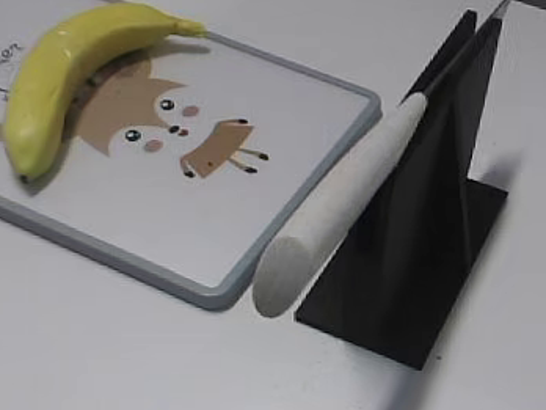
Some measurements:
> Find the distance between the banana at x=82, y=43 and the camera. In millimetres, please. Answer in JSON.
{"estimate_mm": 522}
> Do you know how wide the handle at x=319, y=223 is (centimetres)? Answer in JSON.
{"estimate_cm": 1.9}
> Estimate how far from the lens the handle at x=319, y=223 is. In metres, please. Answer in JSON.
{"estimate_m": 0.277}
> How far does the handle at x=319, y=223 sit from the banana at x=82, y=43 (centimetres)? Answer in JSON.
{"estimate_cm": 33.8}
